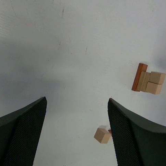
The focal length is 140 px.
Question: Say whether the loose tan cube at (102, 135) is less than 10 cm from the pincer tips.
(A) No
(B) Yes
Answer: A

